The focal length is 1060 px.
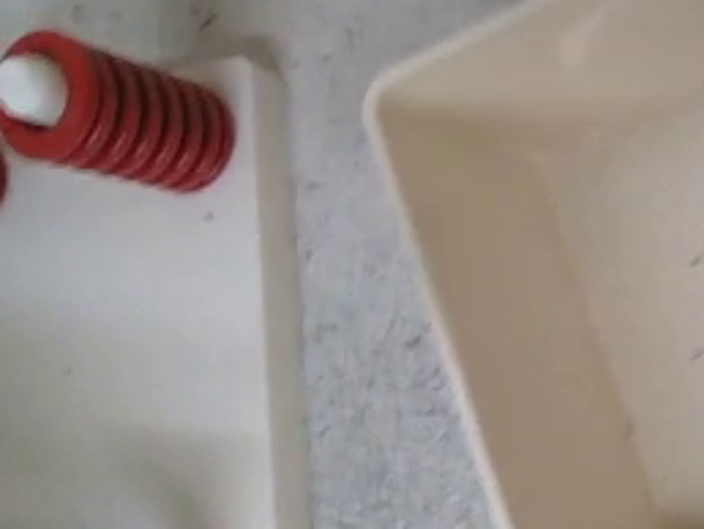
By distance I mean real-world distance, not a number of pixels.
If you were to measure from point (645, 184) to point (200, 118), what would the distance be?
0.113 m

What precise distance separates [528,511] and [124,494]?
0.465ft

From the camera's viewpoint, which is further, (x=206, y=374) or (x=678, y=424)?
(x=206, y=374)

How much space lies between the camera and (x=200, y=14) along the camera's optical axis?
0.317m

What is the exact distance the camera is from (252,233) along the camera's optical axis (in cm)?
28.4

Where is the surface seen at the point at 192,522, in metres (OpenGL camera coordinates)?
(-0.040, -0.067, -0.283)

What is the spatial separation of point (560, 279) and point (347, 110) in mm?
81

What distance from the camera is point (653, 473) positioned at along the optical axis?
0.237 metres

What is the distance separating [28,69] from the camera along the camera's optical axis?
0.807ft

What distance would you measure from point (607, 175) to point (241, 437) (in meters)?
0.114

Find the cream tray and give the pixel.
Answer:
(506, 355)

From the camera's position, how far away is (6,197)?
32.9 centimetres

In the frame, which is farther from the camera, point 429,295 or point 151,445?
point 151,445

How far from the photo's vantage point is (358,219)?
28.5cm

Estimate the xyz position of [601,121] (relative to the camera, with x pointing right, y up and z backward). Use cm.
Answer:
(5.8, 3.3, -24.2)

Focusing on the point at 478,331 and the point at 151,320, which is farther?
the point at 151,320

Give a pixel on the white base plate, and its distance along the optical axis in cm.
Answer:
[96, 410], 30.4 cm

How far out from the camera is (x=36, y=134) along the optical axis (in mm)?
253

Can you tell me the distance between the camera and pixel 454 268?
0.202 metres
